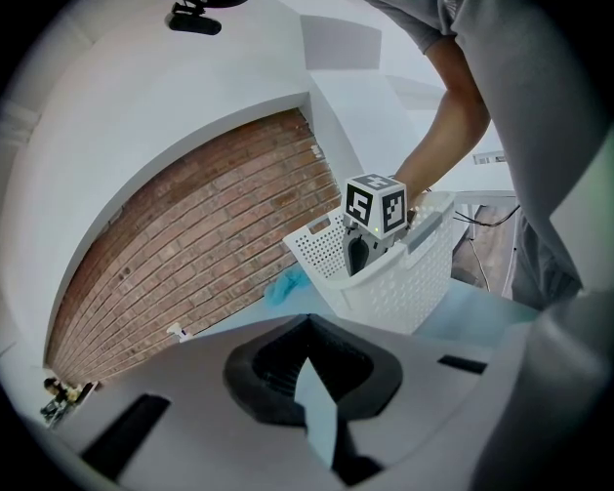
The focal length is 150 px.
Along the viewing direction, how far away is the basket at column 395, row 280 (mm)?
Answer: Along the camera's viewing axis, the basket at column 395, row 280 is 149 mm out.
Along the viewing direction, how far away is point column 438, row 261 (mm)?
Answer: Along the camera's viewing axis, point column 438, row 261 is 179 mm out.
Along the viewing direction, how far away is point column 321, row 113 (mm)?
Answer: Along the camera's viewing axis, point column 321, row 113 is 435 mm out.
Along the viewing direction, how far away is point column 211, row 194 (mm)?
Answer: Along the camera's viewing axis, point column 211, row 194 is 490 mm out.
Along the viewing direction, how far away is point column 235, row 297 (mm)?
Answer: Along the camera's viewing axis, point column 235, row 297 is 580 mm out.
